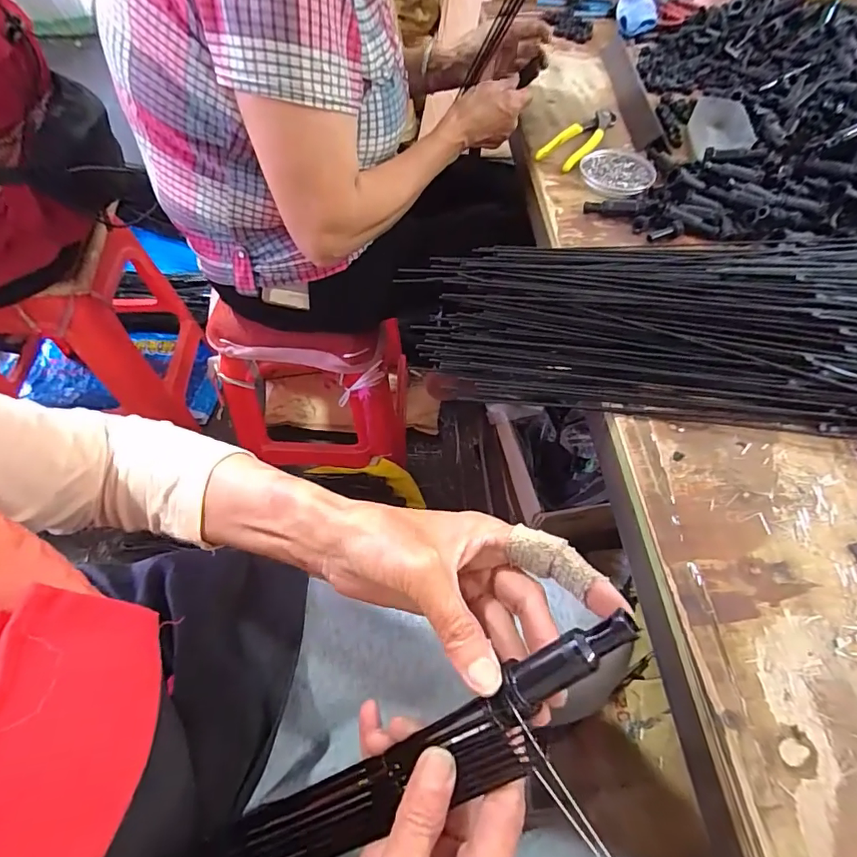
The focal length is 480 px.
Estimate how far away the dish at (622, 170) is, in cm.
60.0
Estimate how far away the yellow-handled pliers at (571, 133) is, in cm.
63.8
